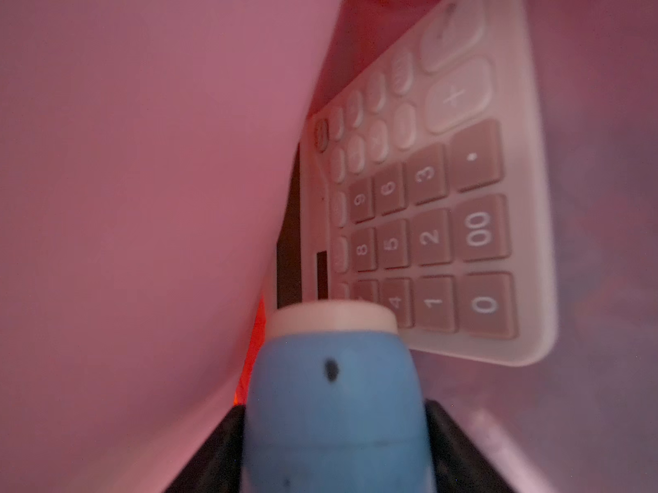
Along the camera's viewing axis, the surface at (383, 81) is 0.119 meters out.
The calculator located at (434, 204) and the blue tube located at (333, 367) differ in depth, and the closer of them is the blue tube.
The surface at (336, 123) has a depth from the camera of 0.142 meters.
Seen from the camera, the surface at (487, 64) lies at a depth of 0.088 meters.
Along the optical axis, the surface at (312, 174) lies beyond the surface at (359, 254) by 0.031 meters.
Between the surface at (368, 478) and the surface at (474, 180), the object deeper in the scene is the surface at (474, 180).
